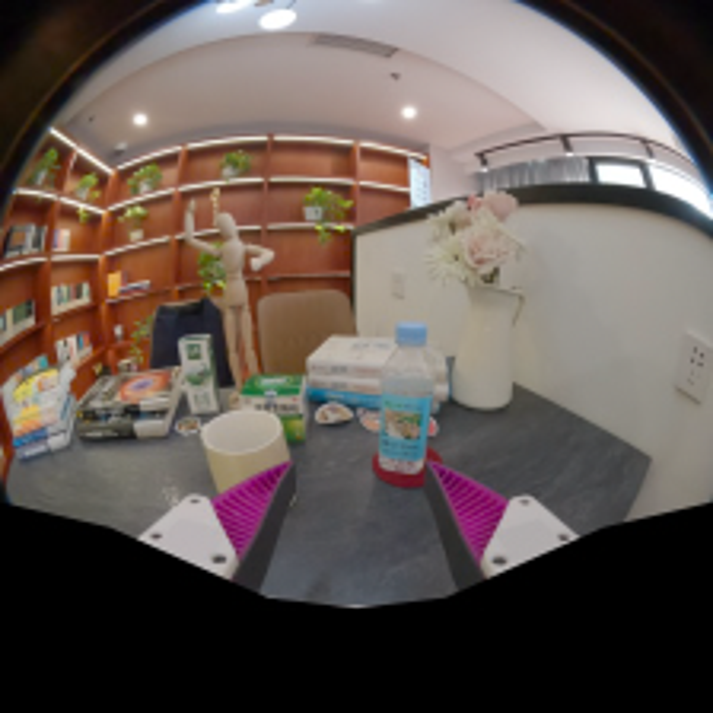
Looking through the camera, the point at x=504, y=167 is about 1979mm away.
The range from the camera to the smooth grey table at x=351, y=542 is 210mm.
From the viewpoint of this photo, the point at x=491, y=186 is 2219mm away.
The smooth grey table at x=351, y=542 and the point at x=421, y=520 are 73mm apart.
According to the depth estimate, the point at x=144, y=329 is 1945mm from the camera.
